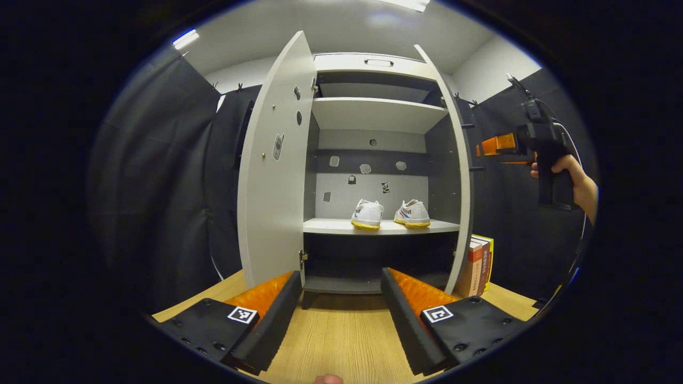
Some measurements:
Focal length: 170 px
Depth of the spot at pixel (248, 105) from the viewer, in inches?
9.0 in
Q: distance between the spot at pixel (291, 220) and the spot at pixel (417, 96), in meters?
0.765 m
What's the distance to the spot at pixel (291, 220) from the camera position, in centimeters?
36.1 cm
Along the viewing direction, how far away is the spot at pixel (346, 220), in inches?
26.9 in
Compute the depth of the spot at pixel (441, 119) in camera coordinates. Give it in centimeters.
51.1 cm
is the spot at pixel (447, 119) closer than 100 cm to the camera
yep
